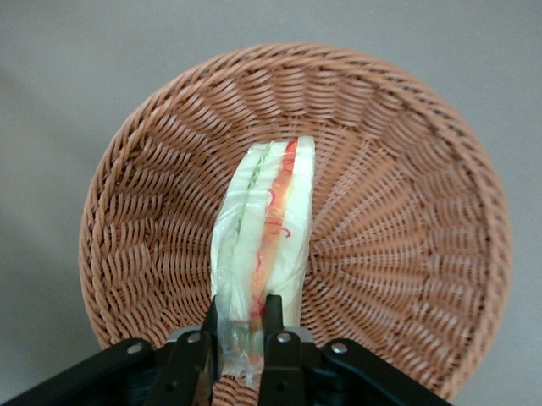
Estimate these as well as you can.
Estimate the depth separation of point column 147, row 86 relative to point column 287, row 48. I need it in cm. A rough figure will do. 6 cm.
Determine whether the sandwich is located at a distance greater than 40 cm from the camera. No.
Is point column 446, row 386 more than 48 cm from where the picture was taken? No.
